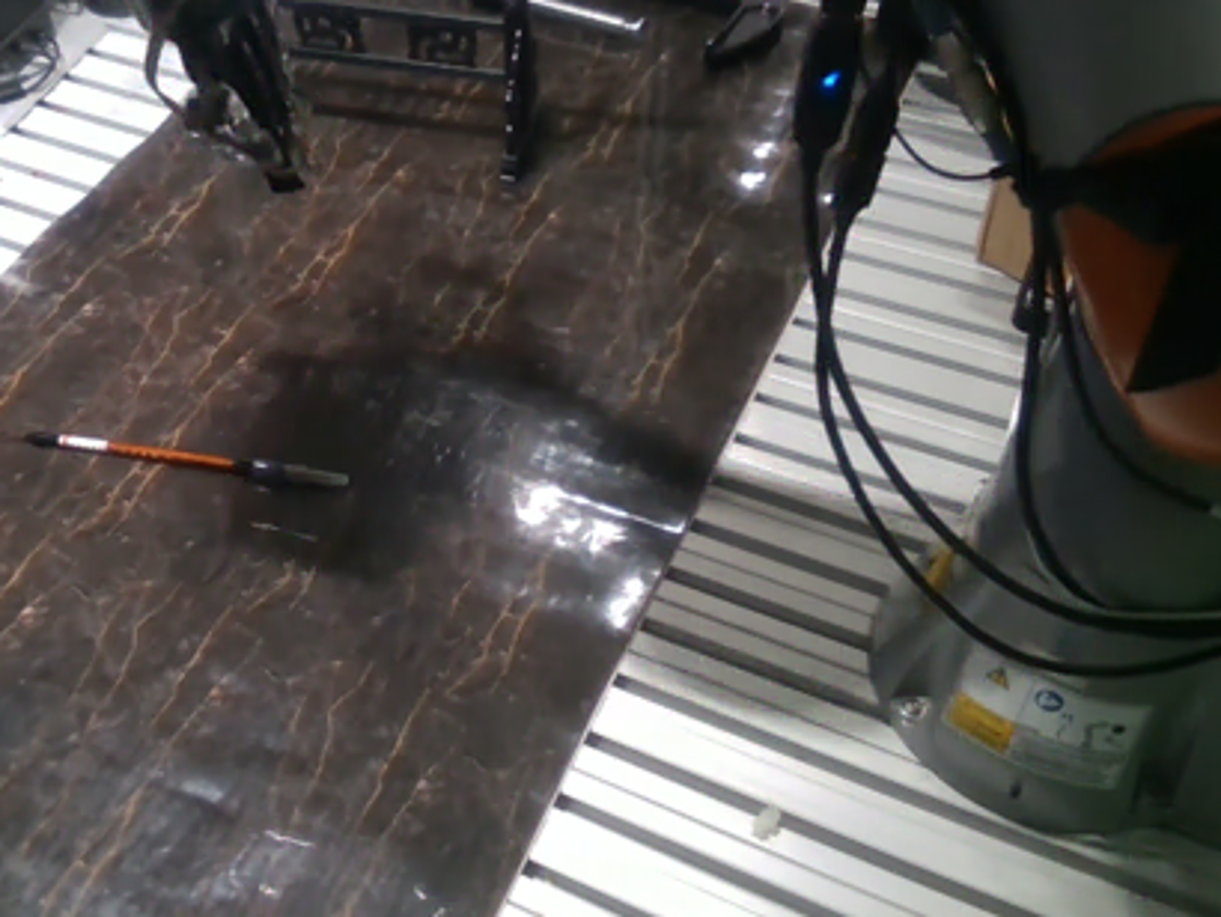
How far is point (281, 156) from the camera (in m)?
0.813
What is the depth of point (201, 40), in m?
0.728
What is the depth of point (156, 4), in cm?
71.6
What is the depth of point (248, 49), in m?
0.754
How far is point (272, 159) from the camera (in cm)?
80.8
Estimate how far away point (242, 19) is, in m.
0.769
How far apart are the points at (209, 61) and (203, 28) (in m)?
0.018
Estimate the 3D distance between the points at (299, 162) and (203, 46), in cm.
12.1
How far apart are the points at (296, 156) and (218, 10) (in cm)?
13.0
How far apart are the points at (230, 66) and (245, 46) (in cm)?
1.4
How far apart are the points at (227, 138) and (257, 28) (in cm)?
6.7
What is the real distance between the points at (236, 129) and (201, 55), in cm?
4.3
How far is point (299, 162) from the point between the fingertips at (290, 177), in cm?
1.1
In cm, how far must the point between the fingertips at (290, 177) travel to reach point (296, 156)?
1.3
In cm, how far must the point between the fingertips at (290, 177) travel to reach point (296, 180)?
1.5
